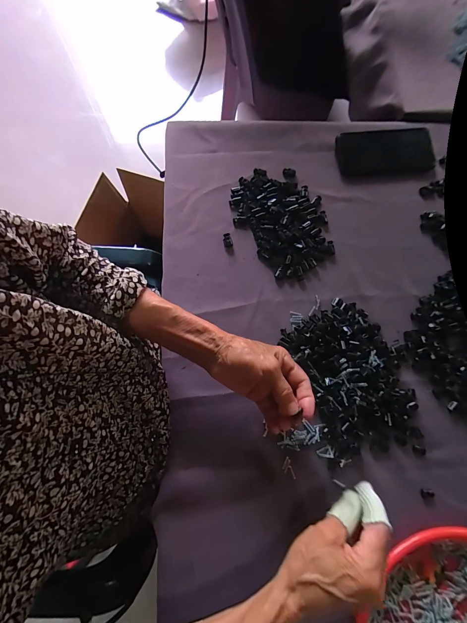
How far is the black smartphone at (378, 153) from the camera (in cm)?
46.5
